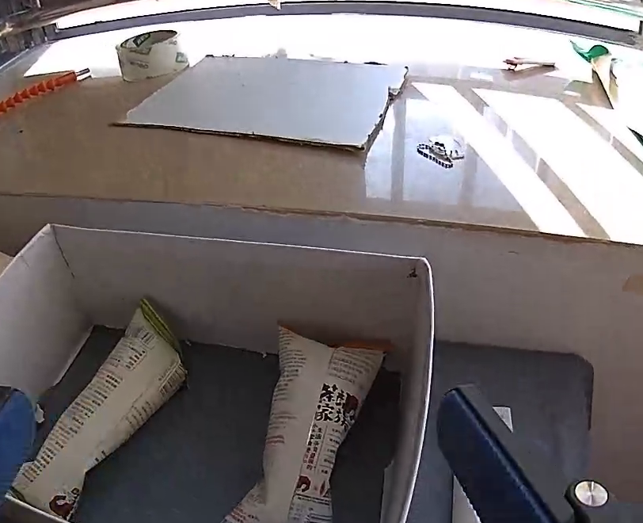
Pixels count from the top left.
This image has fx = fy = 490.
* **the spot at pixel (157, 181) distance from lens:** 384 mm
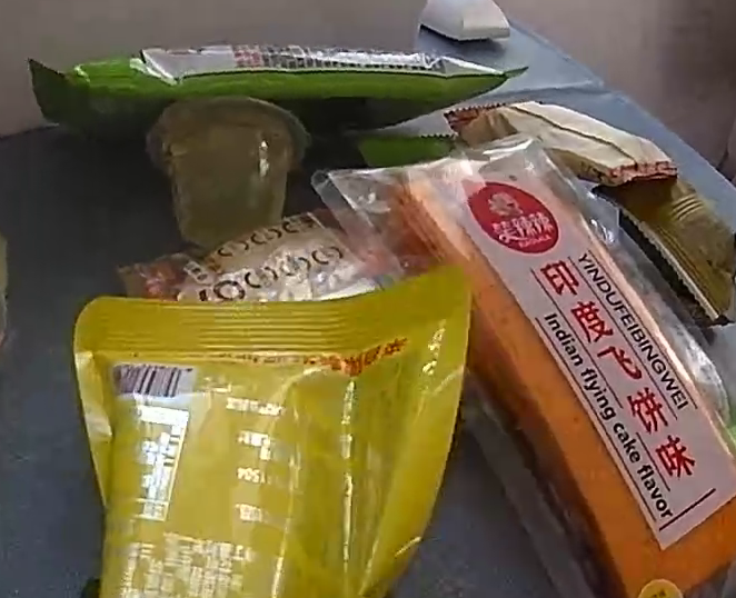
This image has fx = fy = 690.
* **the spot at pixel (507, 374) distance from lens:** 158 mm
